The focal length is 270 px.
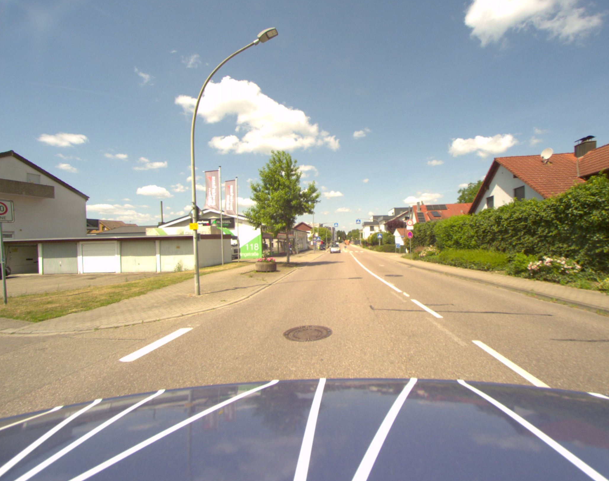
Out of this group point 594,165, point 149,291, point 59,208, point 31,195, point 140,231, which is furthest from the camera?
point 140,231

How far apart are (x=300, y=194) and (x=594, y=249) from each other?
15401 mm

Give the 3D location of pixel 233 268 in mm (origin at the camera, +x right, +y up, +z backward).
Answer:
(-4519, -1860, -17689)

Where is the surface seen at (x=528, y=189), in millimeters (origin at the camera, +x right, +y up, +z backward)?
(15207, 3484, -17164)

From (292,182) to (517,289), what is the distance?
1365 centimetres

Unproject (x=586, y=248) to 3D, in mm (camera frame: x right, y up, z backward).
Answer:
(8783, -241, -7732)

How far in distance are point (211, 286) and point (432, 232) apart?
17.4 metres

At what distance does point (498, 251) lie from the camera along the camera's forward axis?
504 inches

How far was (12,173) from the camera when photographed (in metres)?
26.0

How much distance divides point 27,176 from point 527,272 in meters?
38.9

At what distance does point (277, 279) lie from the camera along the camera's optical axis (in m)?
13.4

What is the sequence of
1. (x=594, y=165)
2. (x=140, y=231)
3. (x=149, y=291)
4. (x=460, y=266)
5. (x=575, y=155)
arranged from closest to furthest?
(x=149, y=291) → (x=460, y=266) → (x=594, y=165) → (x=575, y=155) → (x=140, y=231)

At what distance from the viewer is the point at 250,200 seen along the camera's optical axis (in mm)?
19377

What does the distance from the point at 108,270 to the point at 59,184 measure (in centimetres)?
1707

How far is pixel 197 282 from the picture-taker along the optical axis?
40.2 ft

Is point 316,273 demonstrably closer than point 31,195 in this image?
Yes

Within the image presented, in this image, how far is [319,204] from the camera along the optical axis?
2044 cm

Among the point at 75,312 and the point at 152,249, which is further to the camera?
the point at 152,249

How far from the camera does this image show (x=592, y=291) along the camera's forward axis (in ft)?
22.9

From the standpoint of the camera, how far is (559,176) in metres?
16.5

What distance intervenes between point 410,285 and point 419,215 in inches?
1557

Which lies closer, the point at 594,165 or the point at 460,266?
the point at 460,266

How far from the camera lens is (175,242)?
60.6ft
